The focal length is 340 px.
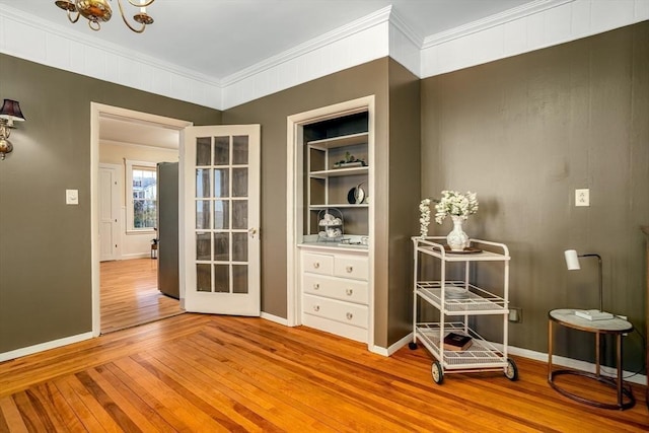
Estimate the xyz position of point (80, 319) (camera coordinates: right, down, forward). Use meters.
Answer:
(-2.20, 0.93, 3.04)

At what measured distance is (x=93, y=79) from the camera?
3.11 meters

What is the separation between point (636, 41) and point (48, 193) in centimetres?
459

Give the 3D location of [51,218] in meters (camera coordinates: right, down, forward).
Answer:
(-2.33, 0.02, 2.87)

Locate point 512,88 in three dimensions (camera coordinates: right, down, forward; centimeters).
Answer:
(152, -103, 272)

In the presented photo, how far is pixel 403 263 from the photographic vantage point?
9.62 feet

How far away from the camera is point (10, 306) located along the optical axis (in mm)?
2686

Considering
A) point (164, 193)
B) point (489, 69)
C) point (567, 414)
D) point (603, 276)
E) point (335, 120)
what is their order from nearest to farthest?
point (567, 414) < point (603, 276) < point (489, 69) < point (335, 120) < point (164, 193)

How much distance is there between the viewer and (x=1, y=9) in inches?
103

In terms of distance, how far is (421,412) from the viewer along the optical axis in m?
1.99

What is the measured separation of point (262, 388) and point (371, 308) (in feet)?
3.52

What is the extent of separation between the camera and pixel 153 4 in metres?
2.60

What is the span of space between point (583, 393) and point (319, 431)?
5.67 ft

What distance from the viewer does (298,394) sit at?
217 centimetres

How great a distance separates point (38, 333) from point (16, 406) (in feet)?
3.13

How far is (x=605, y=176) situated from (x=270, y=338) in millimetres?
2947

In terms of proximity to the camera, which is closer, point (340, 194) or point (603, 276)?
point (603, 276)

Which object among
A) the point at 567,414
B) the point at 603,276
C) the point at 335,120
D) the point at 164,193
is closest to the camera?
the point at 567,414

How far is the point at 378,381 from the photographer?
2.34m

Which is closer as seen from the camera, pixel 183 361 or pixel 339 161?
pixel 183 361

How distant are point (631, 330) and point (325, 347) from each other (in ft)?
6.80

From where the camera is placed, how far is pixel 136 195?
8195mm

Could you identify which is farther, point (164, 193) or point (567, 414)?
point (164, 193)
